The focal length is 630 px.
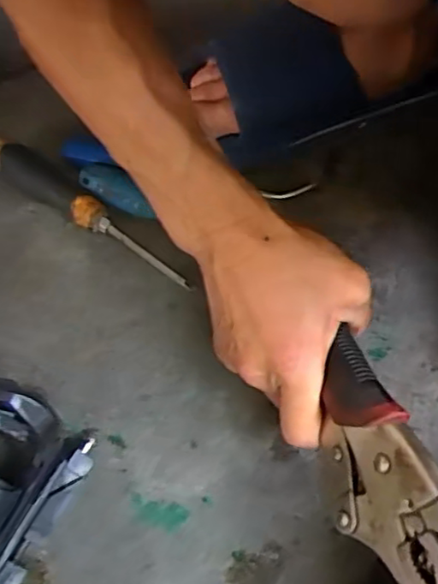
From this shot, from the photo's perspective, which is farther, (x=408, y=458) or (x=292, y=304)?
(x=292, y=304)

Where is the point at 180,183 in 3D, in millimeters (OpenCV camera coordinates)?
(-21, -60, 339)

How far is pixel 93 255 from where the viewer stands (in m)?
0.46

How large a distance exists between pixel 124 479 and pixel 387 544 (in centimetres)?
15.7

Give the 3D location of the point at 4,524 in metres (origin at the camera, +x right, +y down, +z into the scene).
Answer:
(-0.108, 0.116, 0.326)

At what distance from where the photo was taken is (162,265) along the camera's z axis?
44.0cm

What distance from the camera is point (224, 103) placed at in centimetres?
48.8

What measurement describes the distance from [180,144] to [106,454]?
0.627 ft

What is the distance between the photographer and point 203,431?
0.40 metres

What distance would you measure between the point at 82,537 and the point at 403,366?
8.78 inches

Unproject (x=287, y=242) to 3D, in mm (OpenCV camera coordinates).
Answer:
(38, -28, 347)

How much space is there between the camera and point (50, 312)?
1.427ft

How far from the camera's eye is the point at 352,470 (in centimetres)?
32.3

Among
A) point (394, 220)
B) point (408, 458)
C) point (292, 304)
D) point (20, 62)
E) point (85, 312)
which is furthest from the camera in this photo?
point (20, 62)

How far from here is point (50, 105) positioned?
2.004ft

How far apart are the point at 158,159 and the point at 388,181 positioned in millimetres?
232

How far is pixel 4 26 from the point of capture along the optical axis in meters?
0.61

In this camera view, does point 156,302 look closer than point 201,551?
No

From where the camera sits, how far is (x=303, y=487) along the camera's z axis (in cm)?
38.6

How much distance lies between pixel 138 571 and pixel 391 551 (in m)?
0.14

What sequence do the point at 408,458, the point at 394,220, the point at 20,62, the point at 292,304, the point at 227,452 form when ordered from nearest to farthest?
the point at 408,458, the point at 292,304, the point at 227,452, the point at 394,220, the point at 20,62

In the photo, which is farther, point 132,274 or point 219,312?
point 132,274

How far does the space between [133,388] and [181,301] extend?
7.1 cm
